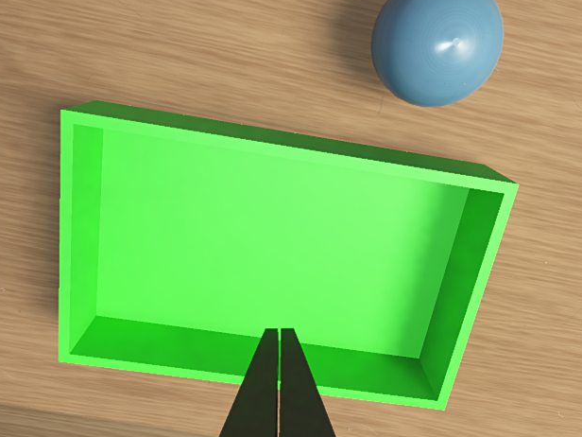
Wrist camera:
Work out how far the tray at <269, 252> is from the camera's viewpoint.
a. 15 centimeters
b. 33 centimeters
b

Ranking the ball at <436, 44> and pixel <580, 22> by distance from the camera, which comes out farther?
a. the ball at <436, 44>
b. pixel <580, 22>
b

From the ball at <436, 44>, how far is the tray at <269, 252>?
a. 33 centimeters
b. 8 centimeters
c. 17 centimeters
c

In the actual world, pixel <156, 78> is how far from pixel <438, 13>?
a. 16 centimeters
b. 8 centimeters
c. 4 centimeters
d. 2 centimeters
a

How far off is pixel <156, 78> from whoever took this picture?
a. 16 centimeters
b. 29 centimeters
b

Please tell me the depth of pixel <58, 170> as seen from the camera.
a. 31 centimeters
b. 56 centimeters
c. 185 centimeters
d. 102 centimeters
a

Of pixel <435, 415> and pixel <188, 253>, is the latter farther from the camera?
a. No
b. Yes
a

pixel <438, 13> further from lens than pixel <533, 314>
a. Yes
b. No
b

